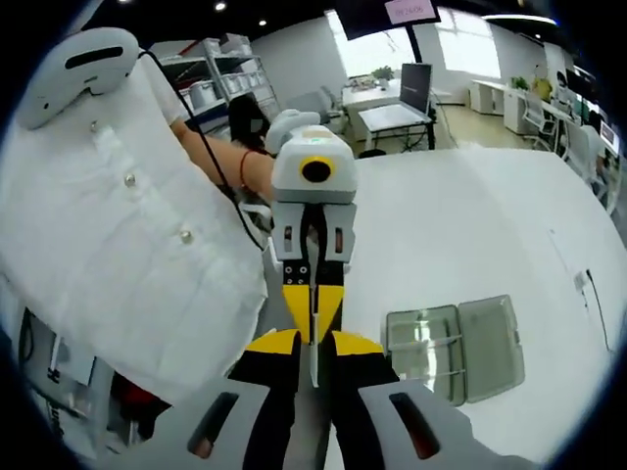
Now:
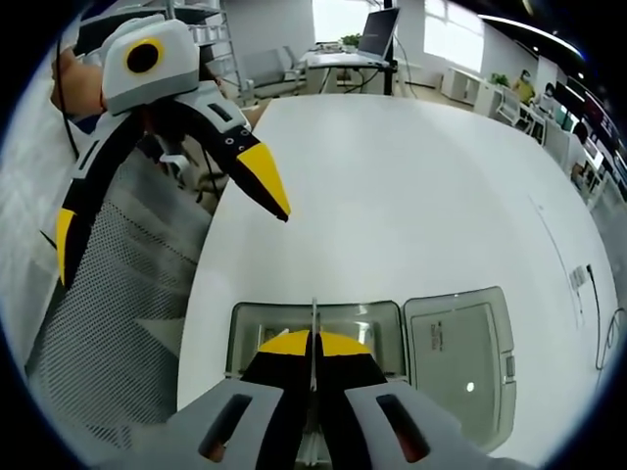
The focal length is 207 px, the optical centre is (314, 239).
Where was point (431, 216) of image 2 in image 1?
[471, 257]
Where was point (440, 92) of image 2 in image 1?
[470, 108]
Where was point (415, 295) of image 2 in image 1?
[461, 301]
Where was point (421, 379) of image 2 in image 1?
[468, 341]
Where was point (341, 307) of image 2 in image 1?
[432, 310]
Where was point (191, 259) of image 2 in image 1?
hidden
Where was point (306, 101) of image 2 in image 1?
[373, 164]
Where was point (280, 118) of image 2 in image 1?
[360, 184]
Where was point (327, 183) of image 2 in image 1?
[410, 242]
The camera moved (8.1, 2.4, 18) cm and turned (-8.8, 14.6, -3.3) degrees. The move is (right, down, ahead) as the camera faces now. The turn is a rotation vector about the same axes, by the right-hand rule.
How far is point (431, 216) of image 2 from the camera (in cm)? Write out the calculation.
In image 1: (471, 257)
Lens distortion: too large to triangulate
Estimated depth ≈ 22.9 cm
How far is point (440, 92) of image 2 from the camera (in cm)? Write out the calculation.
In image 1: (470, 108)
Lens distortion: too large to triangulate
Estimated depth ≈ 312.5 cm
